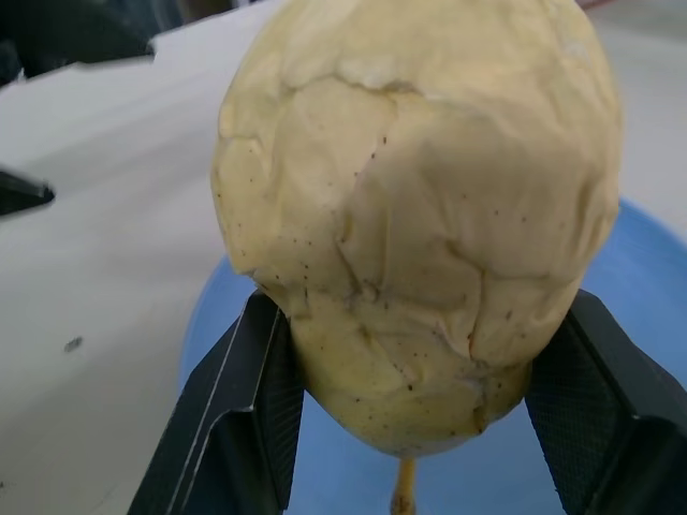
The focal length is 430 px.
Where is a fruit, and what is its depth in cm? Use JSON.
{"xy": [418, 216], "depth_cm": 5.3}
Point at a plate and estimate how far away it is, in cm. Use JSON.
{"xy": [644, 290], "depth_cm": 17.1}
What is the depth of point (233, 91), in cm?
6.8
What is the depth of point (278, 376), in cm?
6.4
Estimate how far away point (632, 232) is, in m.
0.187
